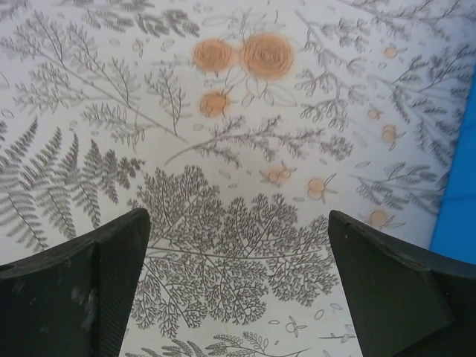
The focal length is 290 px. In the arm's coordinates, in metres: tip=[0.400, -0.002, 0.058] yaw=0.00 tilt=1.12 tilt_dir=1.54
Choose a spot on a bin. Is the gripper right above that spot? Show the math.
Bin: pixel (460, 171)
Where the gripper would land: (233, 224)
Gap right in the picture ≈ 0.152 m
Gap up in the picture ≈ 0.035 m
Picture right, in the arm's axes = (cos(yaw), sin(yaw)) = (cos(0.00), sin(0.00)) = (1.000, 0.000)
Picture up, in the arm's axes = (-sin(yaw), cos(yaw)) = (0.000, 1.000)
Move = gap right × picture right + gap up × picture up = 0.152 × (1.000, 0.000) + 0.035 × (0.000, 1.000) = (0.152, 0.035) m
Goal = tip + move = (0.400, -0.002) + (0.152, 0.035) = (0.552, 0.033) m
Distance to move = √(0.152² + 0.035²) = 0.156 m
Lined up (within 0.02 m)? 0.156 ≥ 0.02, so no
